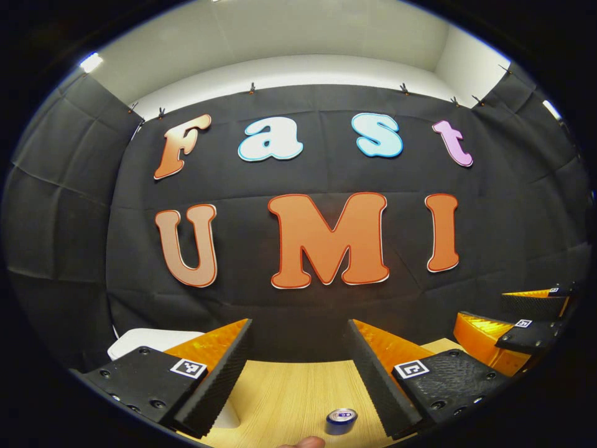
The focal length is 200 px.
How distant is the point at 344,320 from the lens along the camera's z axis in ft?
1.962

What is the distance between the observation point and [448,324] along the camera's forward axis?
0.484 m

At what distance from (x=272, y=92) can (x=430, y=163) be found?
0.821 metres

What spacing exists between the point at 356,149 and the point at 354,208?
0.871ft

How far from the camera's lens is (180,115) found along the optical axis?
0.842 meters

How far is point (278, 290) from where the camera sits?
613 millimetres

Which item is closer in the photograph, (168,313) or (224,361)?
(224,361)

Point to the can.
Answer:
(341,420)

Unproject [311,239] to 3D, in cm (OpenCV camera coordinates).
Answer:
(3.9, 5.4, 61.3)

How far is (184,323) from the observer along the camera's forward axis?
0.617 metres

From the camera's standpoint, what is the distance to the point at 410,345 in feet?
0.287

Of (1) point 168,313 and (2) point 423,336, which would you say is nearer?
(2) point 423,336

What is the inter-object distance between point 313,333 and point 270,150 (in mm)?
777

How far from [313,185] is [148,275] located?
2.576 feet

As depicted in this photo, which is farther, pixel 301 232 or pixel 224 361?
pixel 301 232

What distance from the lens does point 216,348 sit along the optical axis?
9.2cm

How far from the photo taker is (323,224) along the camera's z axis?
617 mm

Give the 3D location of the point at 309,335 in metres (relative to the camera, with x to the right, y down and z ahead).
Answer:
(0.039, 0.445, 0.600)
